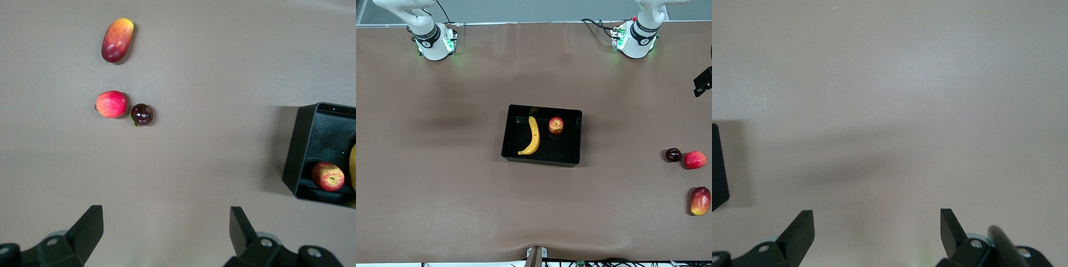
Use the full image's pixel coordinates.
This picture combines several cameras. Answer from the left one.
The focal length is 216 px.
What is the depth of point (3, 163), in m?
0.670
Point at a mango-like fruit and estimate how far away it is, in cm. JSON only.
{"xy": [117, 40], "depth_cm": 55.3}
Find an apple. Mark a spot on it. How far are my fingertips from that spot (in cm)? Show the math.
Where the fingertips would meet: at (166, 217), depth ≈ 16.4 cm
Apple: at (327, 176), depth ≈ 55.2 cm
Ahead = object depth - fingertip depth = 55.2 - 16.4 = 38.8 cm
Right of the fingertips ≈ 39.3 cm
Down from the fingertips ≈ 4.2 cm
Straight-line distance = sqrt(ahead^2 + right^2 + down^2) = sqrt(38.8^2 + 39.3^2 + 4.2^2) = 55.4 cm
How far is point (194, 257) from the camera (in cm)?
67.7
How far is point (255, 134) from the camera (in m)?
0.615
